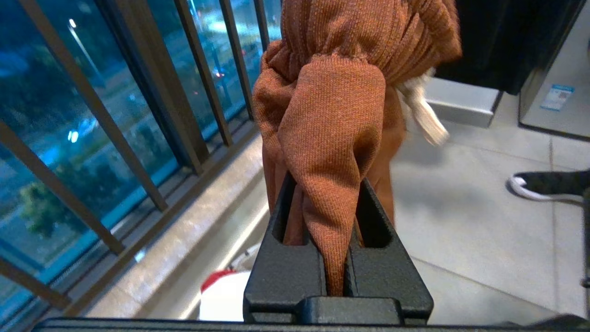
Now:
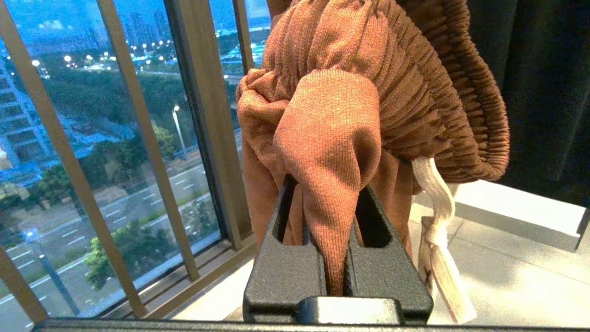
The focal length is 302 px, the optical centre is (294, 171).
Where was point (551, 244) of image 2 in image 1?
[470, 123]
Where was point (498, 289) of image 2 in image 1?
[430, 168]
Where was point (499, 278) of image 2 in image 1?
[431, 159]
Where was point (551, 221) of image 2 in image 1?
[473, 103]
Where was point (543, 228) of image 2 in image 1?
[466, 111]
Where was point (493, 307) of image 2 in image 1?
[425, 183]
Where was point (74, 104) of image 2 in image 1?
out of view
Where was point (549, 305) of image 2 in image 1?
[466, 174]
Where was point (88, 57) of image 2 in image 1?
out of view
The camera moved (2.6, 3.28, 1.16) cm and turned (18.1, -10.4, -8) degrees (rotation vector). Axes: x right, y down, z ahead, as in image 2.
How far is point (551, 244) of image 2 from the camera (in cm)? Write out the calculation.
Match in image 1: (470, 123)
Lens distortion: small
Without the rotation = (470, 123) rotated by (-18.1, 10.4, 8) degrees = (555, 253)
Parallax in y = 253 - 244 = 9 px, too small to triangulate
Depth by eye ≈ 117.7 cm
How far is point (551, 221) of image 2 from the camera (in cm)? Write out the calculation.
Match in image 1: (473, 103)
Lens distortion: small
Without the rotation = (473, 103) rotated by (-18.1, 10.4, 8) degrees = (557, 230)
Parallax in y = 230 - 221 = 9 px, too small to triangulate
Depth by eye ≈ 117.9 cm
